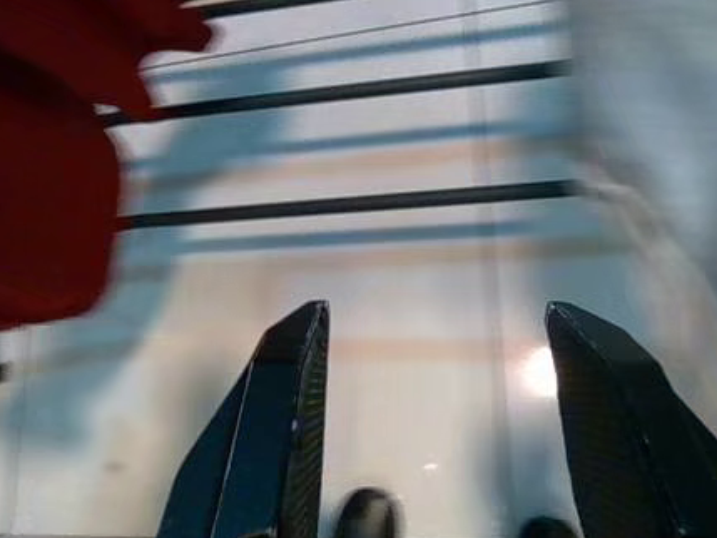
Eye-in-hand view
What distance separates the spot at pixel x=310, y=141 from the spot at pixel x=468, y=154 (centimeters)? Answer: Close to 18.3 centimetres.
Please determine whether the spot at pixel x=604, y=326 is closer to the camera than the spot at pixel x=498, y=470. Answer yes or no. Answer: yes
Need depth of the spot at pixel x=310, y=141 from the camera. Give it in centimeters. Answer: Roughly 74.3 centimetres.
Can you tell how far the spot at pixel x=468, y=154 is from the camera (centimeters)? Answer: 67.4 centimetres from the camera.
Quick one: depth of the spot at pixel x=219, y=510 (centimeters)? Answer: 7.2 centimetres, roughly.
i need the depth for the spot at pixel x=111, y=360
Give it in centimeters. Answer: 79.4 centimetres from the camera.
